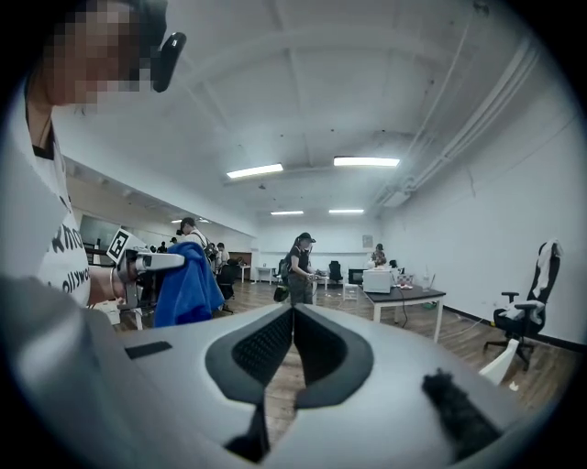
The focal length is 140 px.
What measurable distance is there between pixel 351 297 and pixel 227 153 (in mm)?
5060

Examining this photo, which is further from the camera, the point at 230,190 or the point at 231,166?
the point at 230,190

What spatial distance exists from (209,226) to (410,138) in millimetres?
8176

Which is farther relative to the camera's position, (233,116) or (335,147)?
(335,147)

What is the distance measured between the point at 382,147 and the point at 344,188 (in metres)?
1.748

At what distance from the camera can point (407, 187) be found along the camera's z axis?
2735 mm

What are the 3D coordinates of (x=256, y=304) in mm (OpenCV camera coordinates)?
(-1001, 1726, 3145)

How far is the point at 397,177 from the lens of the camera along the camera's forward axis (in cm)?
299.5

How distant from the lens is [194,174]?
295.5cm

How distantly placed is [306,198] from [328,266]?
114.30 inches

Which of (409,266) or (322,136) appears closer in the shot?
(322,136)

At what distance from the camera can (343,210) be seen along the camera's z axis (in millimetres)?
4542

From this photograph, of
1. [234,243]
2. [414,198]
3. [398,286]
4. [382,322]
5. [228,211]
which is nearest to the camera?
[398,286]

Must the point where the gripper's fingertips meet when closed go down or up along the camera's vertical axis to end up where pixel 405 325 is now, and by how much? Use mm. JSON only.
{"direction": "down", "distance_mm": 1434}

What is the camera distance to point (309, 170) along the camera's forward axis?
3488mm

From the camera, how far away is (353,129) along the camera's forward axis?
2253 mm

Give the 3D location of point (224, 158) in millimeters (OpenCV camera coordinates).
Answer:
(-1845, -1964, 3019)

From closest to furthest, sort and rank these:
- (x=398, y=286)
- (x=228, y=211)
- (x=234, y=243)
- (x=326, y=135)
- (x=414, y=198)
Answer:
(x=398, y=286)
(x=326, y=135)
(x=414, y=198)
(x=228, y=211)
(x=234, y=243)

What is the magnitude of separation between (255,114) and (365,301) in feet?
15.995

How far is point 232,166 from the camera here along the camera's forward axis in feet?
11.008

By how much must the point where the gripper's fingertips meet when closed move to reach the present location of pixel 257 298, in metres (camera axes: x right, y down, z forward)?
(-1.117, 1.747, 3.550)

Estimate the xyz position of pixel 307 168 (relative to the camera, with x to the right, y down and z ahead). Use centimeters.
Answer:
(28.9, -177.6, 344.4)

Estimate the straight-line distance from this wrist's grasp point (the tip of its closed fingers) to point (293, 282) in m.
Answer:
2.102

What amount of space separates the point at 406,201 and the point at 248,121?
4633 mm

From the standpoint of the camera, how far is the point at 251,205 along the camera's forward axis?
554.2 centimetres

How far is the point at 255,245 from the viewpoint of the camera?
6.054 meters

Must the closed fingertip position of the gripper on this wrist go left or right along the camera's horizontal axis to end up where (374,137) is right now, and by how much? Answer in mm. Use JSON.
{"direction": "right", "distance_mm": 1647}
